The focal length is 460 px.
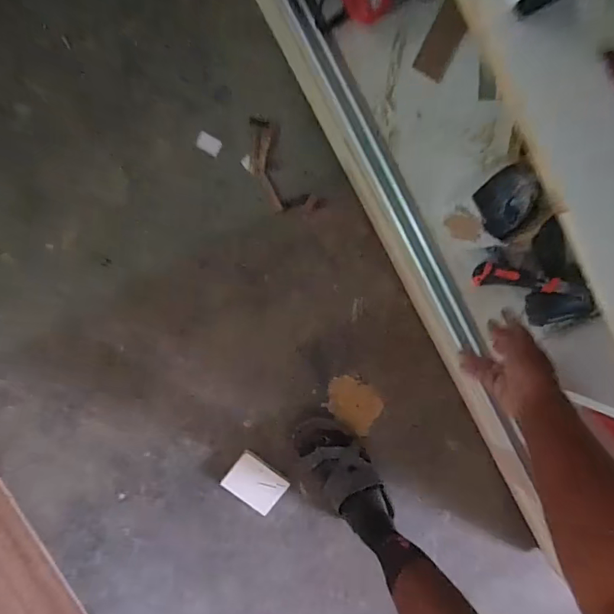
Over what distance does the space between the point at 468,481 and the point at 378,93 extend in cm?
77.8

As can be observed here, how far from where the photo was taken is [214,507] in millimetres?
900

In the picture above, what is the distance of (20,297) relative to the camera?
855mm

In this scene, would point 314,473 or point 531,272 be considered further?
point 314,473

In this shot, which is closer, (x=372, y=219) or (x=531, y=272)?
(x=531, y=272)

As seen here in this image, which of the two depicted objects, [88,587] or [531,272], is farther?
[88,587]

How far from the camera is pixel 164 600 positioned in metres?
0.937

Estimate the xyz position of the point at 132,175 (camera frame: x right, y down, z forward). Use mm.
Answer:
(-332, -250, 879)

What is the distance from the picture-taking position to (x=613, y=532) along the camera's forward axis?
35.6cm

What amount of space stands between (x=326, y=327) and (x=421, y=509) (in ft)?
1.510

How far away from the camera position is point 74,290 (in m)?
0.875

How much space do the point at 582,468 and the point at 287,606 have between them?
78.4 centimetres

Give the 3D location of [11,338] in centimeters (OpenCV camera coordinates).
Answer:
(-54.5, 5.8, 85.2)

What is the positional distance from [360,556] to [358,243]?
2.135ft

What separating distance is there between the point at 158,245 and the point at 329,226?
32.9 centimetres

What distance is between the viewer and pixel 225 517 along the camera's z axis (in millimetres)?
905

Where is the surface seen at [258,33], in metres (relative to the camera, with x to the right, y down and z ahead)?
(-0.089, -0.499, 0.842)

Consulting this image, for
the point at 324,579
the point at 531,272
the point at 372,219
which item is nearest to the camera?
the point at 531,272

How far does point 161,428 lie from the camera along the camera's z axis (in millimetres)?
889

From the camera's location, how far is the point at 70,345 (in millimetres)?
876

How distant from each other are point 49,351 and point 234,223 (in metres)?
0.421

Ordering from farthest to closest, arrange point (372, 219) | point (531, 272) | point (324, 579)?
point (324, 579), point (372, 219), point (531, 272)

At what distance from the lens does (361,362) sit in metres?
0.932
